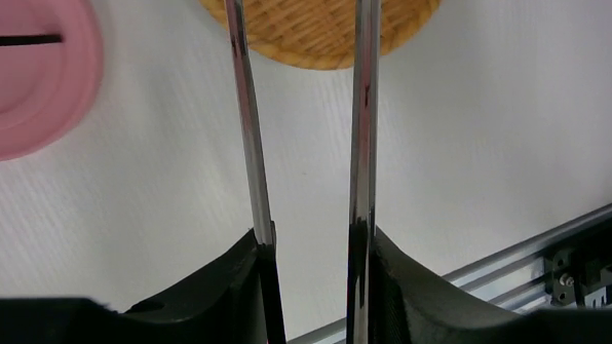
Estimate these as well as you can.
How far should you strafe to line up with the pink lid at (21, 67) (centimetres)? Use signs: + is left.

15.0

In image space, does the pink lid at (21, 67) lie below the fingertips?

no

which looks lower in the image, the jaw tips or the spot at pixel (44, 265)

the spot at pixel (44, 265)

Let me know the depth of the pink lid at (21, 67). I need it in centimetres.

20.2

